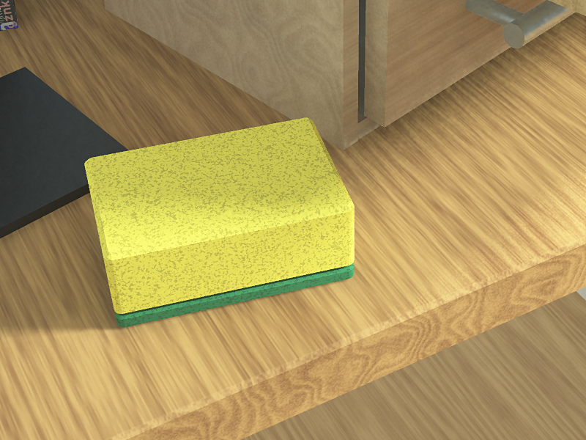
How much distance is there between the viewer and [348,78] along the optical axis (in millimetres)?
440

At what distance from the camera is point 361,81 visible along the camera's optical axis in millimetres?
455

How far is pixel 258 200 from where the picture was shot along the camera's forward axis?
382mm

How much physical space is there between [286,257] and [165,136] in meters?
0.115

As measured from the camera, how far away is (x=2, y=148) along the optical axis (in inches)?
18.21

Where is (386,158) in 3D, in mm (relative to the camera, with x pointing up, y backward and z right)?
(26, -457, 40)

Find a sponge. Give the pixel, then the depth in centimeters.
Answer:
[220, 220], 37.5 centimeters

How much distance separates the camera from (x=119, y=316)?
0.384 metres

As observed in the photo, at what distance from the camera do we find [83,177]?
44.6 cm

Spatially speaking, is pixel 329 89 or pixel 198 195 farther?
pixel 329 89

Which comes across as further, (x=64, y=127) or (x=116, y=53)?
(x=116, y=53)

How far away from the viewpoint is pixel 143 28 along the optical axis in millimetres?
539

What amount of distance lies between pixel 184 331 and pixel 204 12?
6.74 inches

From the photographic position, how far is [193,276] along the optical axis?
380 mm

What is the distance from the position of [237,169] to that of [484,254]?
0.328ft

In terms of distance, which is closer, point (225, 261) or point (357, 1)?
point (225, 261)

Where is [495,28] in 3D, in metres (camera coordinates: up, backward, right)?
(0.086, -0.481, 0.091)

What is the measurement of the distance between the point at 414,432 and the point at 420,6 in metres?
0.988
